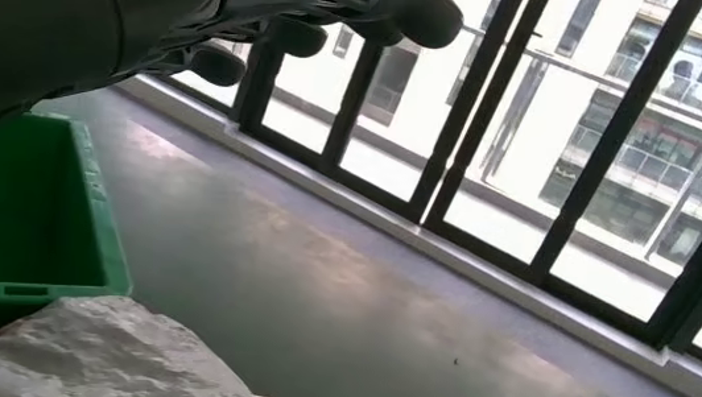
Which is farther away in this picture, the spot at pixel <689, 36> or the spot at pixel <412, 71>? I think the spot at pixel <412, 71>.
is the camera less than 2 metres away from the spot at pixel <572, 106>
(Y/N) N
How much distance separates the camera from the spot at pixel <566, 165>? Roughly 2.77 metres.
